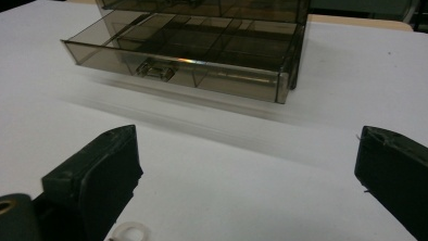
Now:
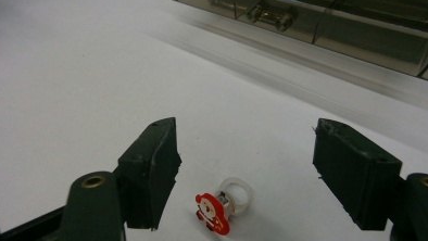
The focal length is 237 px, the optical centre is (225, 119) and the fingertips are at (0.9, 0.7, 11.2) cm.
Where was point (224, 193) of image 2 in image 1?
[112, 240]
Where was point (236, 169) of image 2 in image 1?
[134, 213]
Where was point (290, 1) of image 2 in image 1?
[167, 57]
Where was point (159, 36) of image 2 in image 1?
[68, 98]
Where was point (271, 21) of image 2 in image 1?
[156, 74]
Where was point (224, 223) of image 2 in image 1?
out of view
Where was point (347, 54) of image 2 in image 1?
[224, 92]
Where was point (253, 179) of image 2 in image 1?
[149, 220]
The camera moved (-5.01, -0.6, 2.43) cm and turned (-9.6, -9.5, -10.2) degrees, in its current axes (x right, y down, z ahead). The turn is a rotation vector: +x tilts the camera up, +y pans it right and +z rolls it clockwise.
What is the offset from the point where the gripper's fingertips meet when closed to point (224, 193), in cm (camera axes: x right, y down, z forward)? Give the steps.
Match in image 1: (112, 240)
Lens distortion: small
Without the rotation = (112, 240) rotated by (9.6, 9.5, 10.2) degrees = (148, 172)
Disparity in x = 148 − 224 = -76 px
Pixels from centre = 148 − 225 = -77 px
Depth = (focal length × move right − pixels from centre × move ahead) ÷ disparity = (237 × (-5.01) − (-77) × 2.43) ÷ (-76) = (-1187.37 − (-187.11)) ÷ (-76) = -1000.26 ÷ (-76) = 13.2 cm
Right of the camera = (x − centre x) × depth ÷ focal length = (224 − 225) × 13.2 ÷ 237 = -0.1 cm
Down from the camera = (y − centre y) × depth ÷ focal length = (193 − 119) × 13.2 ÷ 237 = 4.1 cm
From the fingertips = (right, down, depth) − fingertips = (-0.1, 4.1, 13.2) − (0.9, 0.7, 11.2) = (-1.0, 3.4, 2.0) cm
Is that point where the fingertips would close? no
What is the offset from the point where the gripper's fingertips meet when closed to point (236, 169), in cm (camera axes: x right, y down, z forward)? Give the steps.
Match in image 1: (134, 213)
Lens distortion: small
Without the rotation = (134, 213) rotated by (9.6, 9.5, 10.2) degrees = (169, 154)
Disparity in x = 169 − 236 = -67 px
Pixels from centre = 169 − 225 = -56 px
Depth = (focal length × move right − pixels from centre × move ahead) ÷ disparity = (237 × (-5.01) − (-56) × 2.43) ÷ (-67) = (-1187.37 − (-136.08)) ÷ (-67) = -1051.29 ÷ (-67) = 15.7 cm
Right of the camera = (x − centre x) × depth ÷ focal length = (236 − 225) × 15.7 ÷ 237 = 0.7 cm
Down from the camera = (y − centre y) × depth ÷ focal length = (169 − 119) × 15.7 ÷ 237 = 3.3 cm
From the fingertips = (right, down, depth) − fingertips = (0.7, 3.3, 15.7) − (0.9, 0.7, 11.2) = (-0.2, 2.6, 4.5) cm
Is that point where the fingertips would close? no
